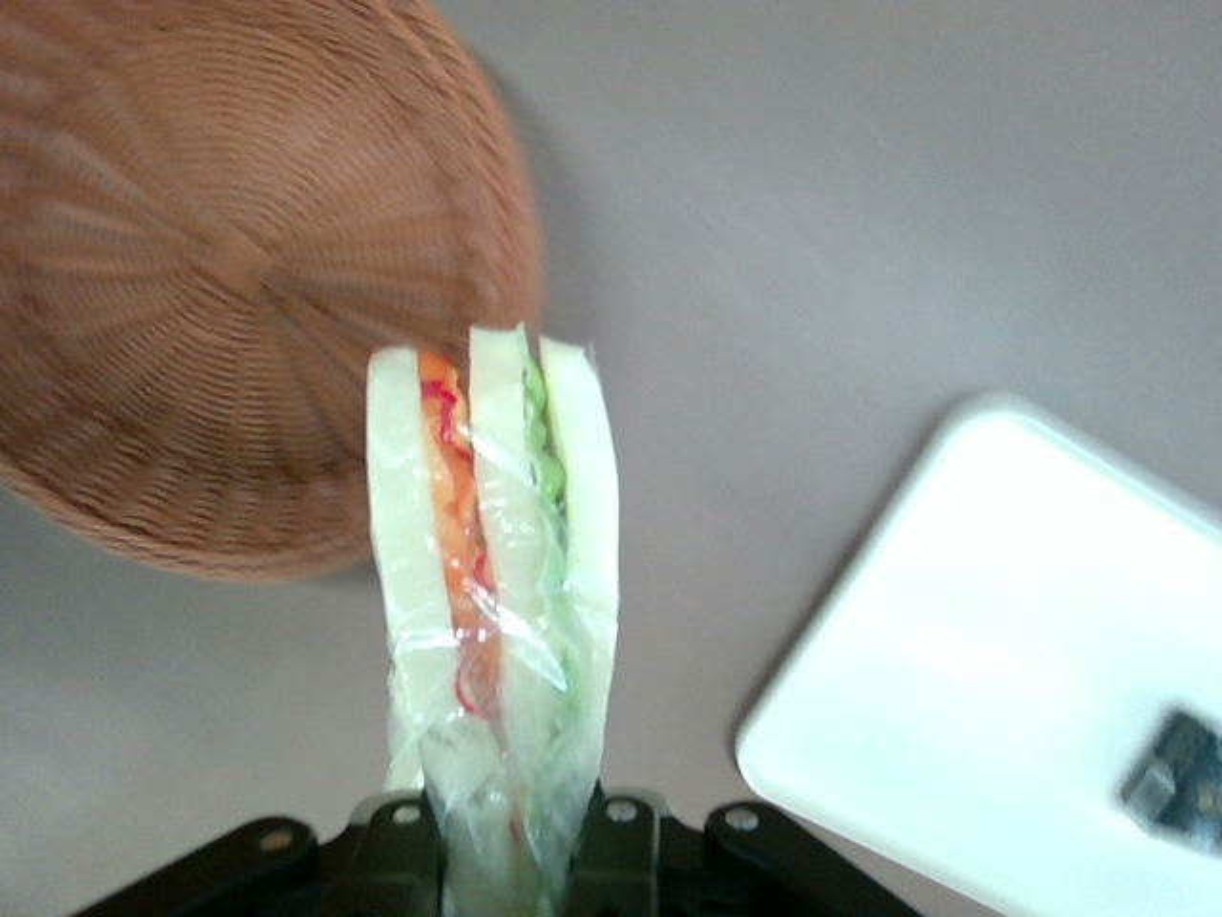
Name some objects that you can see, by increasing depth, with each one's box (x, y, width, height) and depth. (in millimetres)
1. brown wicker basket: [0, 0, 538, 581], 355 mm
2. small black object: [1121, 711, 101, 143], 423 mm
3. white tray: [737, 397, 485, 520], 433 mm

